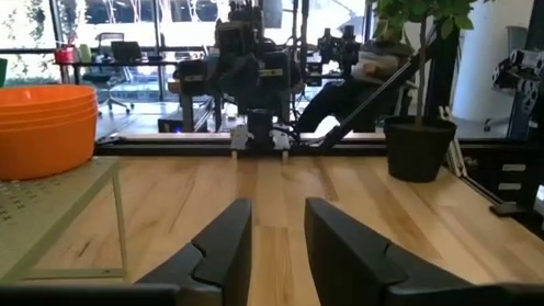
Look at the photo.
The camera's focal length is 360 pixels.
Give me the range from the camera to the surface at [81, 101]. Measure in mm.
301 mm.

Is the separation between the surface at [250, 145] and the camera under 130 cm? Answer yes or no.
Yes.

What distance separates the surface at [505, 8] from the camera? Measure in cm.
359.0 cm.

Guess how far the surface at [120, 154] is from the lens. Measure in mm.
778 mm.

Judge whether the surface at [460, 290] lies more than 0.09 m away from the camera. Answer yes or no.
No.

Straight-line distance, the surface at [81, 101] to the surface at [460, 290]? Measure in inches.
12.8 in.

